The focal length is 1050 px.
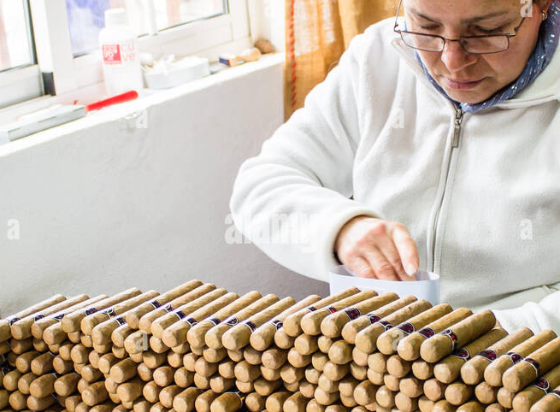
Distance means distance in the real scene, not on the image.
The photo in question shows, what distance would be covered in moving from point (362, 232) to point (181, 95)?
0.93 metres

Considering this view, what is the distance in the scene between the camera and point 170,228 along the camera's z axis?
2394mm

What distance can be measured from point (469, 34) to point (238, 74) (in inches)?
44.1

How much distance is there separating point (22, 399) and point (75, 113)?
2.76ft

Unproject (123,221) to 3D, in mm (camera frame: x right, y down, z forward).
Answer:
(-335, 34, 2249)

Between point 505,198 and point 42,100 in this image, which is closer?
point 505,198

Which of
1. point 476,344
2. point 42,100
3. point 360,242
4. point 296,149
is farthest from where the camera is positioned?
point 42,100

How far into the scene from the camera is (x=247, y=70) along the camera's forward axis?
260 cm

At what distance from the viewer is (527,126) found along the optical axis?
5.40ft

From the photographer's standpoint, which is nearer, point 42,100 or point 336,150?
point 336,150

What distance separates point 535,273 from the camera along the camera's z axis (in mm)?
1660

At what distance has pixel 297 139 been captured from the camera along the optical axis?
6.22 feet

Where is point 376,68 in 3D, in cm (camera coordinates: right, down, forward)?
(16, -23, 181)

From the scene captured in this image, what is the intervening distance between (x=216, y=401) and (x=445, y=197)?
1.86ft

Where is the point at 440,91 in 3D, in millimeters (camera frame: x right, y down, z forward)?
(258, -183, 1705)

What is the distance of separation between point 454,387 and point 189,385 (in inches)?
15.0

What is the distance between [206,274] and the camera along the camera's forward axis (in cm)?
254

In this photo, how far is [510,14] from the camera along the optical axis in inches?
58.7

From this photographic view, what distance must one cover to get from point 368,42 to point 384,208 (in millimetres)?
290

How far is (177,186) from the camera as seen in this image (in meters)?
2.39

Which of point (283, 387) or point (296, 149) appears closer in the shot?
point (283, 387)

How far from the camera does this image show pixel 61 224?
6.88 ft

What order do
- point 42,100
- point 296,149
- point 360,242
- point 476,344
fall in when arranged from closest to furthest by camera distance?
point 476,344 → point 360,242 → point 296,149 → point 42,100
